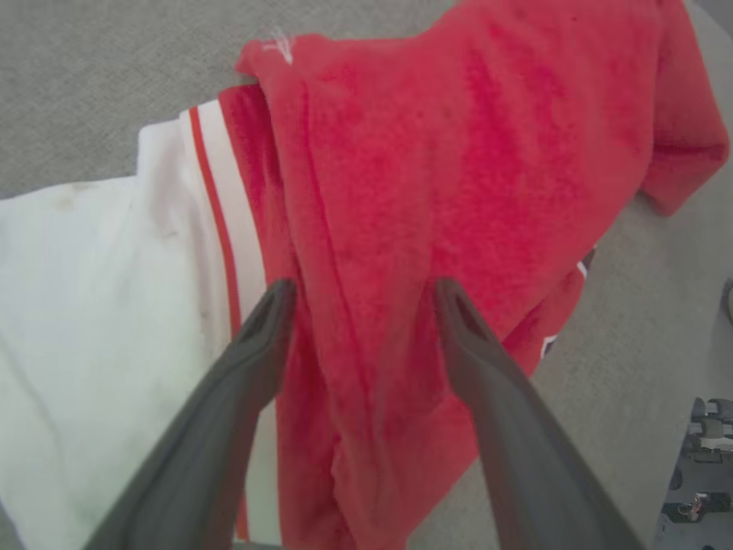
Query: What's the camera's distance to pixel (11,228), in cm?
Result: 13.0
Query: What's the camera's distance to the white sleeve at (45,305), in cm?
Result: 12.5
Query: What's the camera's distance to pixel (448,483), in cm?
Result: 13.0
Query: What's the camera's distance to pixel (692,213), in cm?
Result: 22.3
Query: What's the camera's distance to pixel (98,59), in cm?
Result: 15.8
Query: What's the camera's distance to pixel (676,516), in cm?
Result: 39.5
